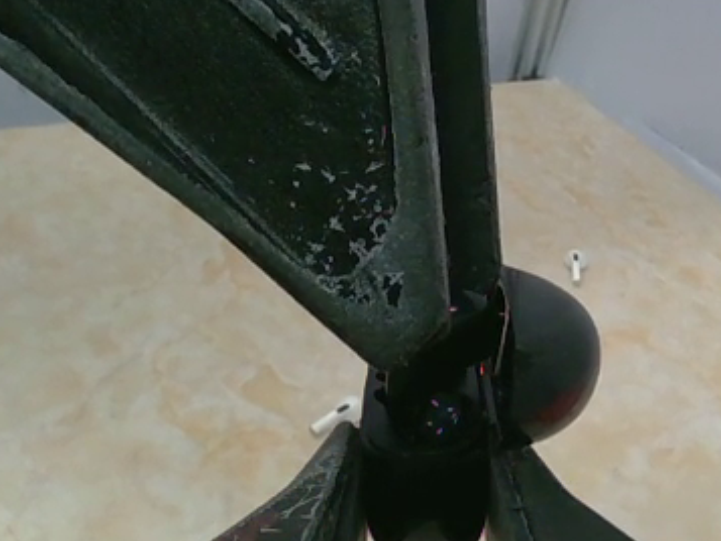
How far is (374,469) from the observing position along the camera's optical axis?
122 millimetres

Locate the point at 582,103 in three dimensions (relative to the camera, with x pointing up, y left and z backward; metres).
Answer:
(0.173, -0.232, -0.817)

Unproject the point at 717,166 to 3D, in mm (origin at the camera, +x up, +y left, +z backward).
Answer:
(98, -334, -714)

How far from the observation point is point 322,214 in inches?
3.88

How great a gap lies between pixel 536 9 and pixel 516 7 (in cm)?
2.2

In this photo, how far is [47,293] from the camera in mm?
495

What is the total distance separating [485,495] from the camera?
122 millimetres

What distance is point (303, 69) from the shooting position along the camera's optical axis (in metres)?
0.095

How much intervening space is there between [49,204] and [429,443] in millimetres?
502

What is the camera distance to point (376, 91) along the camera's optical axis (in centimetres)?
9.4

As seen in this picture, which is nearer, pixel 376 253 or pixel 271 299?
pixel 376 253

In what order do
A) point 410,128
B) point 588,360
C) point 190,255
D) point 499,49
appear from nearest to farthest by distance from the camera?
point 410,128, point 588,360, point 190,255, point 499,49

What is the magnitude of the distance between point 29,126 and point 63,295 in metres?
0.210

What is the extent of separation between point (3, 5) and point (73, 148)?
55.8 cm

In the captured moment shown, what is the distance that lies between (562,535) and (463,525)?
0.118 feet

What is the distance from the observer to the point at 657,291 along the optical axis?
566 mm

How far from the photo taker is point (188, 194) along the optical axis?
0.332 feet

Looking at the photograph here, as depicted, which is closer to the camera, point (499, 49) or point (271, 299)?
point (271, 299)

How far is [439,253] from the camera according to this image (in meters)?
0.098

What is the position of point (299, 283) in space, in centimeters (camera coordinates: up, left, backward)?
(-0.2, 0.7, -10.1)

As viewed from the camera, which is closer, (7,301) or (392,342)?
(392,342)

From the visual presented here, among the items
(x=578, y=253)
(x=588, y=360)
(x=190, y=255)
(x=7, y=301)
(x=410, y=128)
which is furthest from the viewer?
(x=578, y=253)
